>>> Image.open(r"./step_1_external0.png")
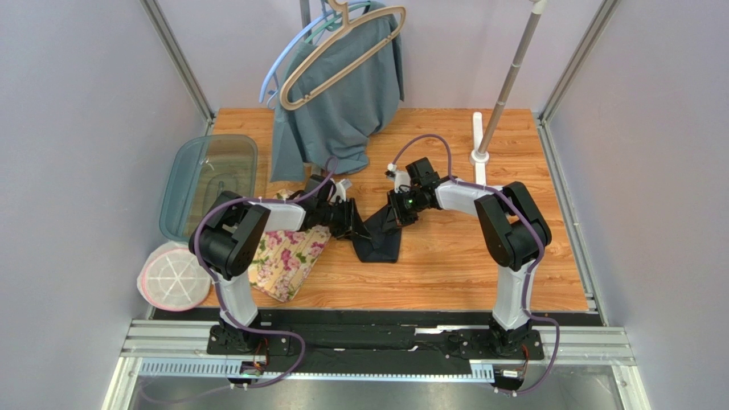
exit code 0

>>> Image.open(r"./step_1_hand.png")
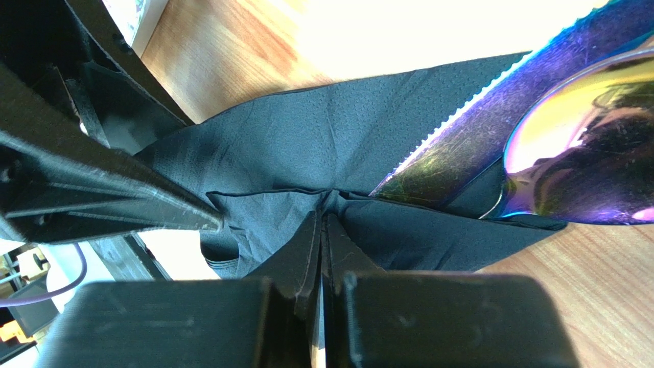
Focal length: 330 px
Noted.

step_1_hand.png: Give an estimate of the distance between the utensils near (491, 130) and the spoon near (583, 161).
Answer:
Close to 0.9 in.
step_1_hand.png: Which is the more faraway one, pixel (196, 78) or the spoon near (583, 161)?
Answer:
Farther: pixel (196, 78)
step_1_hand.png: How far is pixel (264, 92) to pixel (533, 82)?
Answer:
About 4.1 in apart.
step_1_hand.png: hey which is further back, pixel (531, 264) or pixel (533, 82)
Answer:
Pixel (531, 264) is more distant.
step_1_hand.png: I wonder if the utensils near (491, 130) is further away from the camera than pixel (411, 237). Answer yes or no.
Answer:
No
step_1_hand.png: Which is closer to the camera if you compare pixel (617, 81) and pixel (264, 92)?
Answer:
Pixel (617, 81) is the nearer one.
